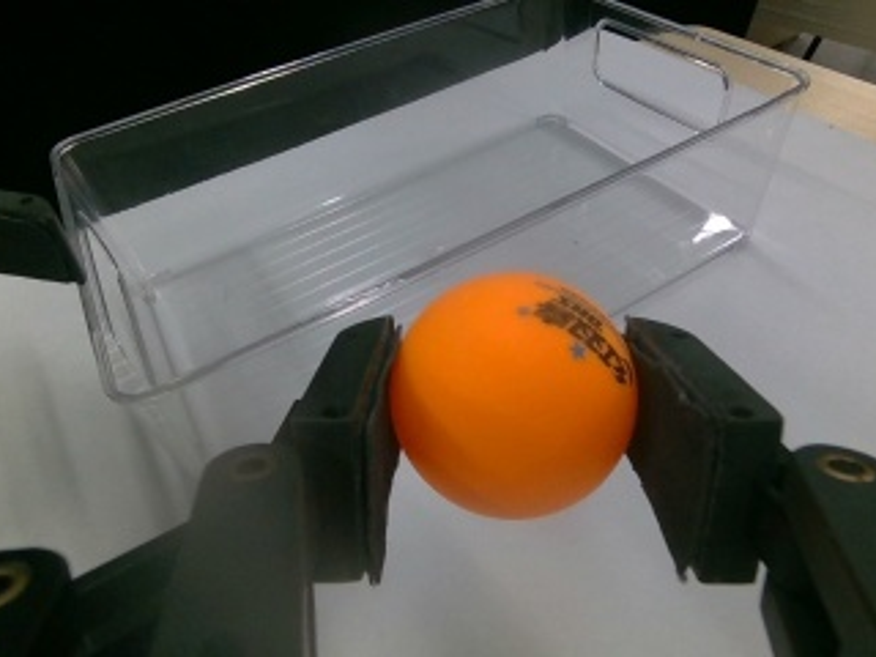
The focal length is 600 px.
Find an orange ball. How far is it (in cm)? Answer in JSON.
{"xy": [510, 376], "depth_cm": 7.9}
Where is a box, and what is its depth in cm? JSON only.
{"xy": [543, 135], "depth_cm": 34.9}
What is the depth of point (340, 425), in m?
0.07
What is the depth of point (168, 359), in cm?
25.6
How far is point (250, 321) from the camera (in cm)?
26.7
